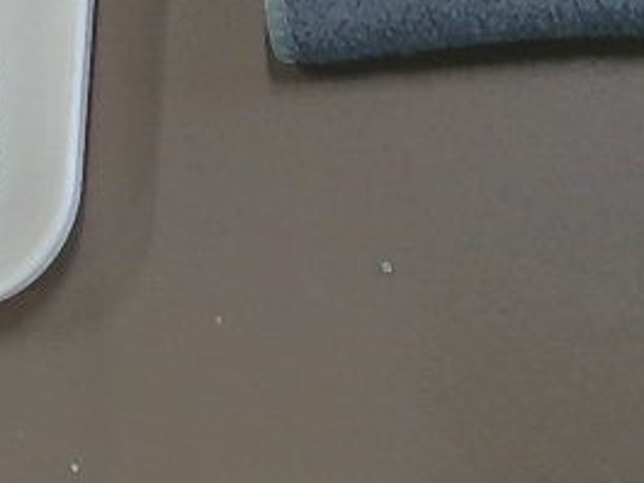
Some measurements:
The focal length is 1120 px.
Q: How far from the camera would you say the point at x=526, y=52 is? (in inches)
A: 11.1
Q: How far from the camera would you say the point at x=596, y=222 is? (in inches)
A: 10.7
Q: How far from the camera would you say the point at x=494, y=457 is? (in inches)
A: 10.5
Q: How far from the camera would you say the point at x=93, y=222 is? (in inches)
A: 11.9
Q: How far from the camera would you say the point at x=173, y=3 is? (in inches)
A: 12.1
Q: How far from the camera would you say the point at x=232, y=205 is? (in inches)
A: 11.5
